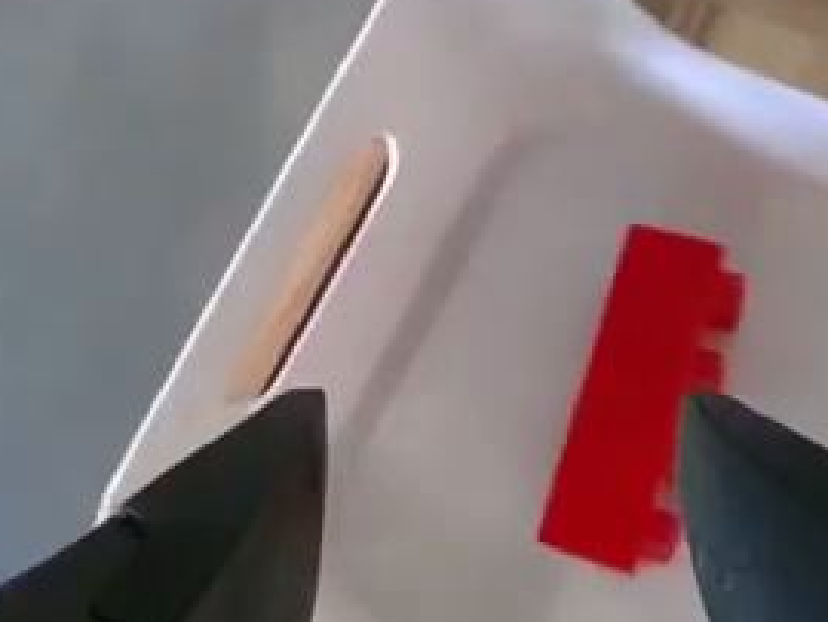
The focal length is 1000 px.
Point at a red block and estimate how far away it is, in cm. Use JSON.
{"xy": [633, 399], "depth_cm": 18.7}
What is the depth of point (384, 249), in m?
0.20
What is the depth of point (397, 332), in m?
0.23
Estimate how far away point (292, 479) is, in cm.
8.4
